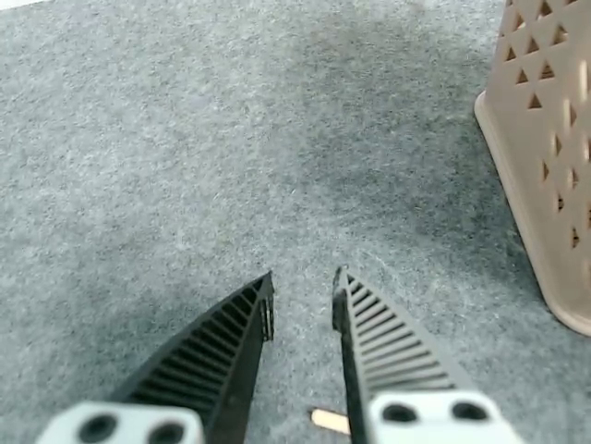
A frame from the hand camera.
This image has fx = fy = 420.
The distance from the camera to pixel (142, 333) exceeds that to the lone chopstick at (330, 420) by 36 millimeters.
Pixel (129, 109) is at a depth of 283 millimeters.
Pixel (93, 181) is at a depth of 253 millimeters.
